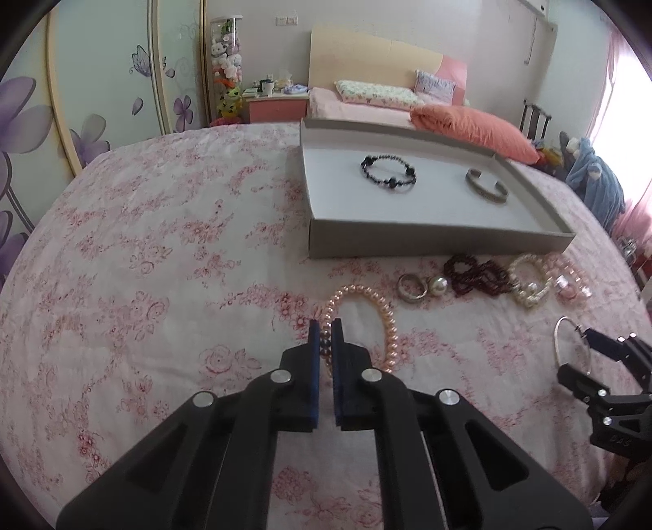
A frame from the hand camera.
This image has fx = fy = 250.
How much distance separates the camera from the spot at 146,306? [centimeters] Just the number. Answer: 13.5
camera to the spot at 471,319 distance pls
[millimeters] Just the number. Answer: 151
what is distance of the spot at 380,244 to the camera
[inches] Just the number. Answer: 6.6
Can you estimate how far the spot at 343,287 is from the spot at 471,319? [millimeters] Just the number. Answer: 94
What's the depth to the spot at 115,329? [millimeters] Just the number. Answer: 120
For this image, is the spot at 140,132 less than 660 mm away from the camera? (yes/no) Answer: No.
